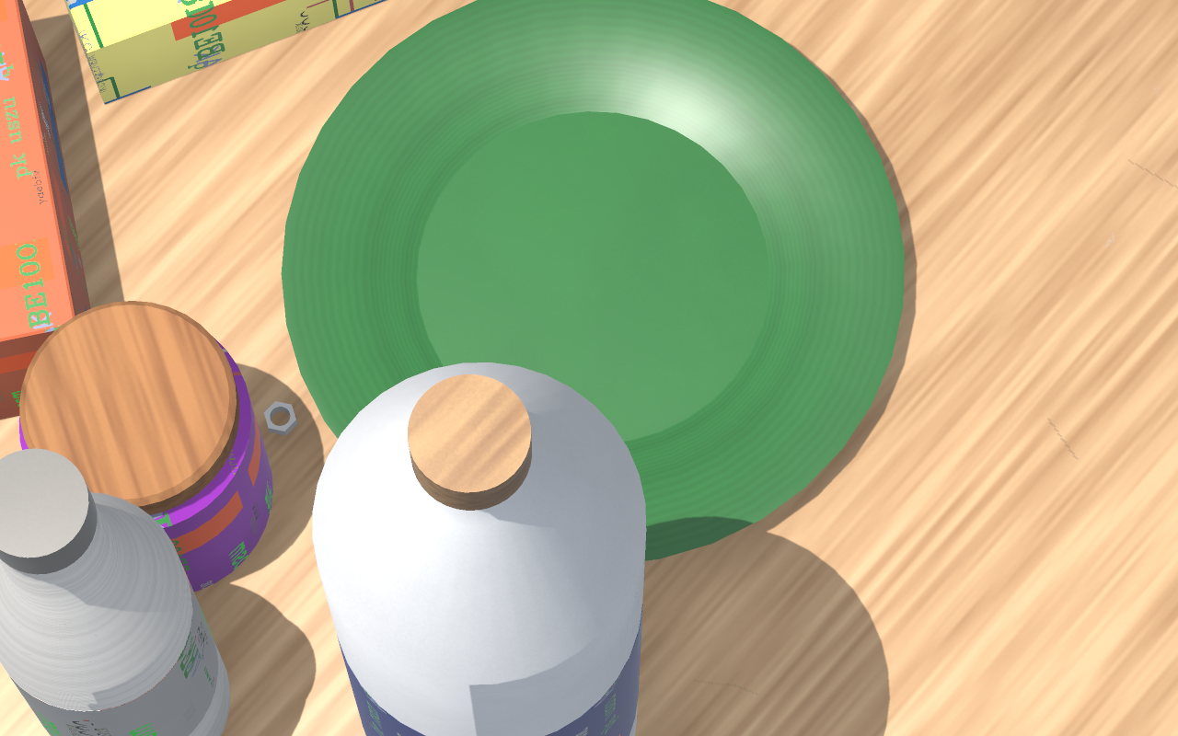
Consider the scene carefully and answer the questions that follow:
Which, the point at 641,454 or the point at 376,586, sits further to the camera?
the point at 641,454

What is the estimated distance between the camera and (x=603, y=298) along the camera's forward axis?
1.20m

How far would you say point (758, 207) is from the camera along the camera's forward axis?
3.979ft

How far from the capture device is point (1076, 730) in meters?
1.16

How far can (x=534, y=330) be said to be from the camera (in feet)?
3.94

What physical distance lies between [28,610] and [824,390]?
0.31 meters

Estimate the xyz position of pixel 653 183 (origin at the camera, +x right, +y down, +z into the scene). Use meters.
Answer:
(0.022, -0.063, 1.216)

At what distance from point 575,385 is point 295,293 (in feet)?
0.32

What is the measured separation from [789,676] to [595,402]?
0.11 m

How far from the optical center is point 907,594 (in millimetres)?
1175

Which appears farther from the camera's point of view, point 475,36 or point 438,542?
point 475,36

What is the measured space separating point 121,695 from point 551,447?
19.9cm

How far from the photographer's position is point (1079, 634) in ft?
3.84

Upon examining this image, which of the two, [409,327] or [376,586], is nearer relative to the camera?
[376,586]

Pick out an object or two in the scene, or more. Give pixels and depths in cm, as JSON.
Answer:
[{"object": "jar", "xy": [155, 427], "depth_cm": 108.4}, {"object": "nut", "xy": [277, 408], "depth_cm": 119.2}]

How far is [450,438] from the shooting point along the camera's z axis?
34.14 inches

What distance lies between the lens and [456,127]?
3.998 ft

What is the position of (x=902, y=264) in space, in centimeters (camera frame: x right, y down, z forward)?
(10.5, -3.5, 119.5)
